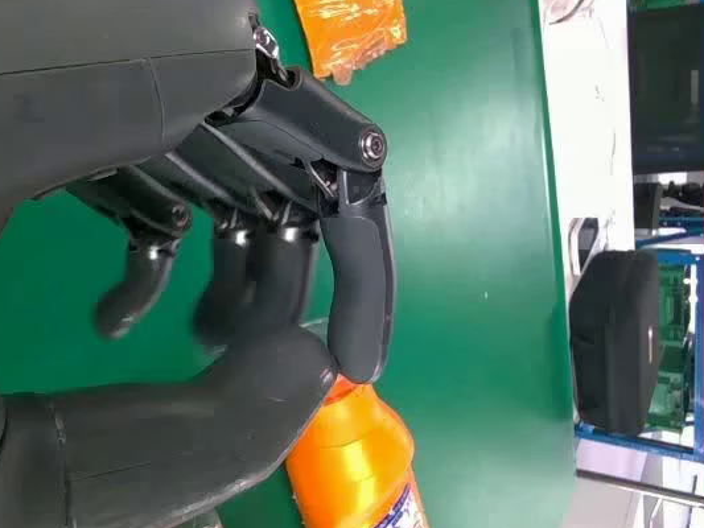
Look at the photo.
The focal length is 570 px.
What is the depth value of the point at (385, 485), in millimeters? 333
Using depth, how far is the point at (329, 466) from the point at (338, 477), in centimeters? 0.8
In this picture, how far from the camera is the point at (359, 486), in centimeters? 32.4
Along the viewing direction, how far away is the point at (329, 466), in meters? 0.321
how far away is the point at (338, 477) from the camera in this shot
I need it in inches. 12.6
